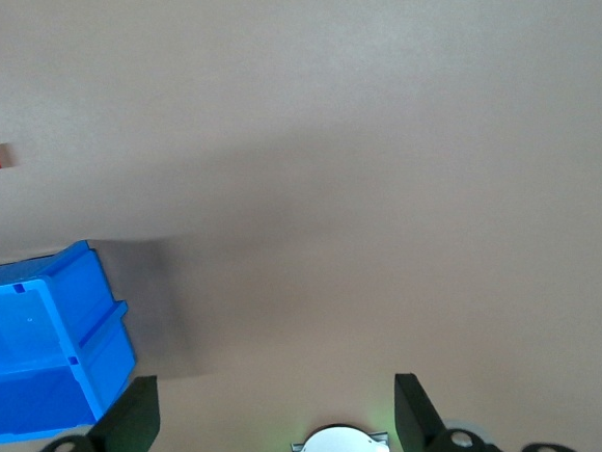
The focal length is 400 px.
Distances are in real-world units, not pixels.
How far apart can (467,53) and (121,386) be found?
72.0 cm

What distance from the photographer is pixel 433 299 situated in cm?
65.2

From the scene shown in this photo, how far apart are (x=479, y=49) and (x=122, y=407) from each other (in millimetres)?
580

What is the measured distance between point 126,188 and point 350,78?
0.368 metres

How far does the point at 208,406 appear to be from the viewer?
742 mm

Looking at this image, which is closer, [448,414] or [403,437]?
[403,437]

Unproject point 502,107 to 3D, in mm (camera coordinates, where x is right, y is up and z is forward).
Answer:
(279, 164, 553)

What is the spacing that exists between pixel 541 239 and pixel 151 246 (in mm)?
610

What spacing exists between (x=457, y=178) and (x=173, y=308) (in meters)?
0.498

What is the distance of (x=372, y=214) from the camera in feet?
2.003

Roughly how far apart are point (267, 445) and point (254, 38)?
71.2 centimetres

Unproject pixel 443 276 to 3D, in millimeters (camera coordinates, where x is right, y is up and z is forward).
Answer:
(228, -82, 638)

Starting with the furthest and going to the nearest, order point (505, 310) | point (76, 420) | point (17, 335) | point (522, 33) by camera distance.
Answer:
point (17, 335) → point (505, 310) → point (76, 420) → point (522, 33)

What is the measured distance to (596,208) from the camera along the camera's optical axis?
59.2cm

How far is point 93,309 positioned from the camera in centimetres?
60.9

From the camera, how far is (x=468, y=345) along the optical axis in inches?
26.64

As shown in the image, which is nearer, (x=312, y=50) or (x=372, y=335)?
(x=312, y=50)

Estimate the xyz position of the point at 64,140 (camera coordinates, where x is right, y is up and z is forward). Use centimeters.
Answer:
(-34.8, 12.5, 59.2)

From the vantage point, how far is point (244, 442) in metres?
0.767

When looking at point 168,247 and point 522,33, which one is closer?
point 522,33

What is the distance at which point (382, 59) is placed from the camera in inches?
21.31

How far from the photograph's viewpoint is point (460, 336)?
26.43 inches

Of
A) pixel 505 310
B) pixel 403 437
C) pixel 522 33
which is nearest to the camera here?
pixel 403 437
